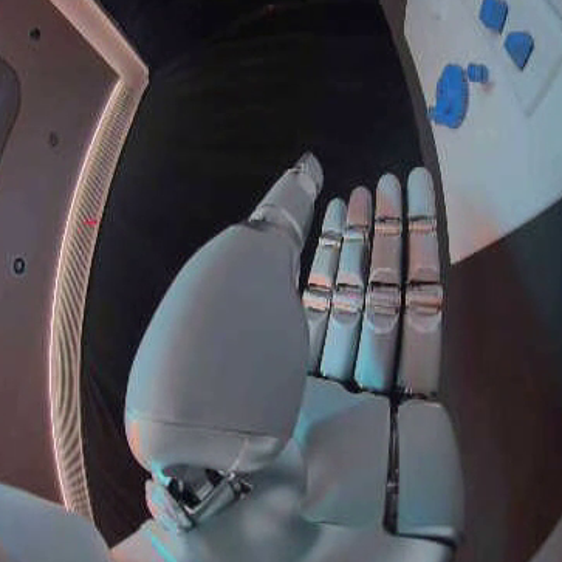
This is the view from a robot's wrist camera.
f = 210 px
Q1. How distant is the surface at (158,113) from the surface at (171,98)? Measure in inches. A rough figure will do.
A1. I'd say 5 inches.

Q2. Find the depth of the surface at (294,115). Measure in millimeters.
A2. The camera is 781 millimeters from the surface at (294,115).

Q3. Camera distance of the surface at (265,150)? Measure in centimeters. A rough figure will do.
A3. 80 centimeters.

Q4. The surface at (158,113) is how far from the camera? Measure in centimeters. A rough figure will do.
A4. Roughly 112 centimeters from the viewpoint.

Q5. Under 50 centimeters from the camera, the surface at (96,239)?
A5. nope

